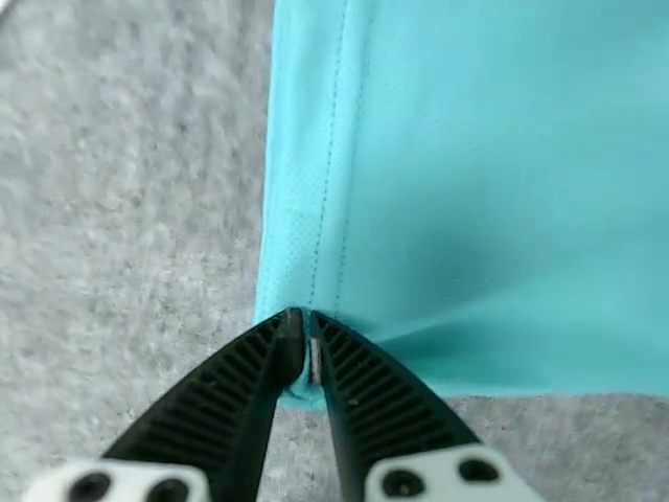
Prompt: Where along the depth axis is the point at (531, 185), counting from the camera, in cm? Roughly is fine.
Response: 13

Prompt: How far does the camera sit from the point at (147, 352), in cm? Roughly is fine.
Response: 17

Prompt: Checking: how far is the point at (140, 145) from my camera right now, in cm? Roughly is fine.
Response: 13

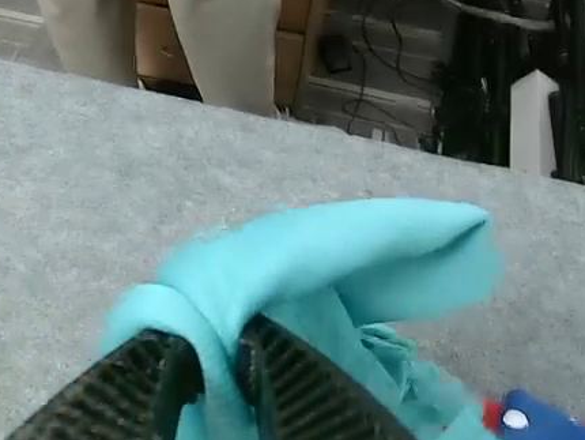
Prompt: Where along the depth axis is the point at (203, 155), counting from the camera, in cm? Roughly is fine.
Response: 42

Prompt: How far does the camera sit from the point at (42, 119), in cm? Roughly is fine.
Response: 43

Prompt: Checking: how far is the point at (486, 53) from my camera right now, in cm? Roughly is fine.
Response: 120

